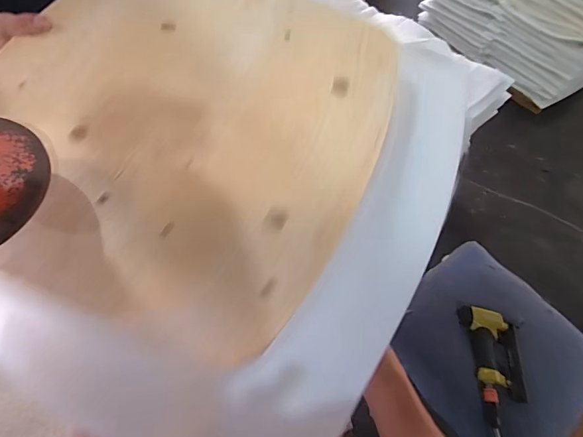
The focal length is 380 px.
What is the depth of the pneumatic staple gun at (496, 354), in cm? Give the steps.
Endpoints: (482, 306), (515, 401)
Real size ≈ 24.1 cm
Size in pixels = √((515 - 482)² + (401 - 306)²) = 101 px
Distance = focal length × real size / size in pixels = 380 × 24.1 / 101 = 90.7 cm
